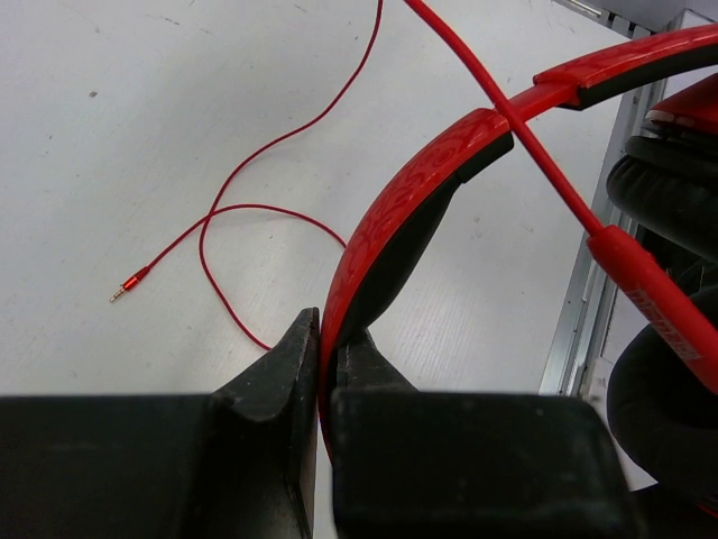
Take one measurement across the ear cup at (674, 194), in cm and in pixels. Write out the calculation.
Real size ≈ 2.2 cm
Edge pixels: (656, 232), (697, 149)
Size in pixels = √((697 − 656)² + (232 − 149)²) = 93 px
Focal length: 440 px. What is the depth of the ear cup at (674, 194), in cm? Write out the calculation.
Depth = focal length × real size / size in pixels = 440 × 2.2 / 93 = 10.4 cm
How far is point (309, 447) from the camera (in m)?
0.096
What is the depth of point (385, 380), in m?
0.088
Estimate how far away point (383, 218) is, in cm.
10.6
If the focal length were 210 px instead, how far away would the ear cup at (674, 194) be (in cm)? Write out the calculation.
Depth = focal length × real size / size in pixels = 210 × 2.2 / 93 = 5.0 cm
